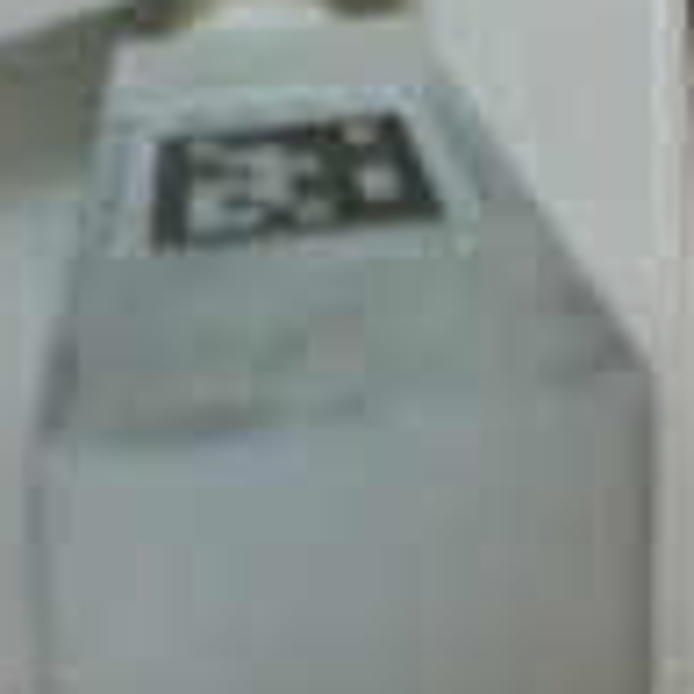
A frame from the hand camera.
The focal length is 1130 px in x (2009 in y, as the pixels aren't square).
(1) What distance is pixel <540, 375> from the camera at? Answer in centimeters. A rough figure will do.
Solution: 6 cm
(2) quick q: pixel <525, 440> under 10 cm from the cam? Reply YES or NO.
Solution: YES
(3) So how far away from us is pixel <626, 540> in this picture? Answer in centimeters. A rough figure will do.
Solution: 7 cm
